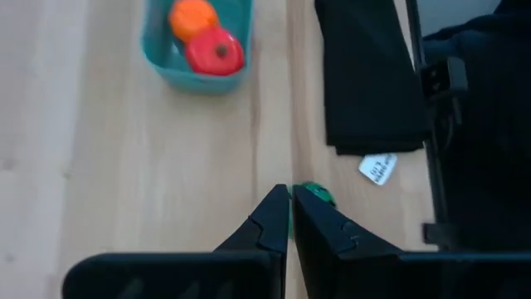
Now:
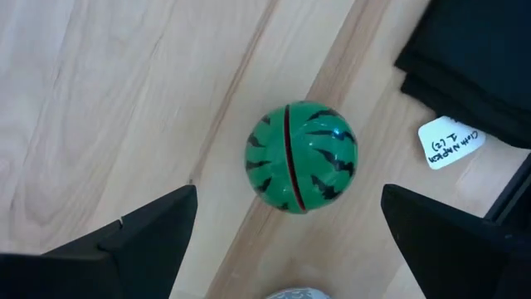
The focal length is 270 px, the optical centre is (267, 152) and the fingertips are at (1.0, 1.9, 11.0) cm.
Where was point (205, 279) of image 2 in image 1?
out of view
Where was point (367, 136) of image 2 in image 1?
[336, 186]
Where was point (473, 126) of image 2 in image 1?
[384, 152]
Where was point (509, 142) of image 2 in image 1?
[406, 151]
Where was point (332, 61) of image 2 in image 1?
[295, 157]
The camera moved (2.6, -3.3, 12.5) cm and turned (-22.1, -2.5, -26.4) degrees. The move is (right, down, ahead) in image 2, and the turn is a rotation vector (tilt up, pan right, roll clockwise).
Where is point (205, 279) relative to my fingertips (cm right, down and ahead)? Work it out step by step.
Match in image 1: out of view, so can't triangulate
Estimated depth ≈ 19.9 cm
Right of the camera = (x - centre x) * depth / focal length = (205 - 267) * 19.9 / 270 = -4.6 cm
Down from the camera = (y - centre y) * depth / focal length = (279 - 152) * 19.9 / 270 = 9.4 cm
Offset = (right, down, depth) - fingertips = (-4.6, 9.4, 19.9) - (1.0, 1.9, 11.0) = (-5.6, 7.5, 8.9) cm
Between the fingers? no
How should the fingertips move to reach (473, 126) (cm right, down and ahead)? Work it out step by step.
Match in image 1: (384, 152)
Lens distortion: small
Without the rotation = (384, 152) rotated by (22.1, 2.5, 26.4) degrees = (414, 106)
Parallax in x = 414 - 473 = -59 px
Pixels from centre = 414 - 267 = 147 px
Depth = (focal length * move right - pixels from centre * move ahead) / parallax = (270 * 2.6 - 147 * 12.5) / (-59) = (702 - 1837.5) / (-59) = -1135.5 / (-59) = 19.2 cm
Right of the camera ≈ 14.8 cm
Down from the camera ≈ -1.9 cm
Offset = (right, down, depth) - fingertips = (14.8, -1.9, 19.2) - (1.0, 1.9, 11.0) = (13.8, -3.8, 8.2) cm
Between the fingers? no
